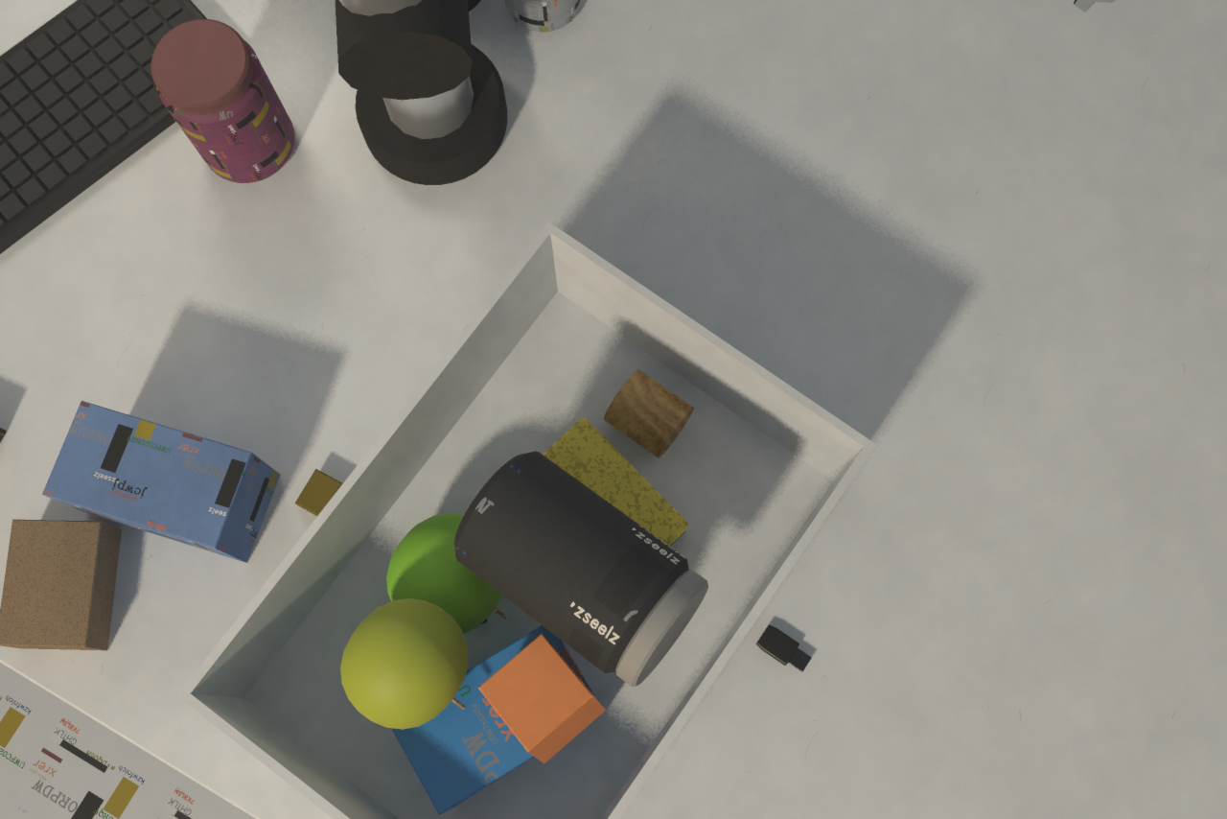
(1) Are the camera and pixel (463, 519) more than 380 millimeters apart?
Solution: Yes
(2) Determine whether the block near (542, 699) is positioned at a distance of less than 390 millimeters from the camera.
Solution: No
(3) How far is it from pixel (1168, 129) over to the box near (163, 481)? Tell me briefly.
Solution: Just about 793 millimeters.
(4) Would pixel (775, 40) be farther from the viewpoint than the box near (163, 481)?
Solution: Yes
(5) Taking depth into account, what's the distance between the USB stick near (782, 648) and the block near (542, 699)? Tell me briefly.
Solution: ~205 millimeters
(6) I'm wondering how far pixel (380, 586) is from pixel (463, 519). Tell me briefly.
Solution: About 160 millimeters apart.
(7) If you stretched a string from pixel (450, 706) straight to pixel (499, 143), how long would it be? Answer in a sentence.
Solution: My estimate is 429 millimeters.
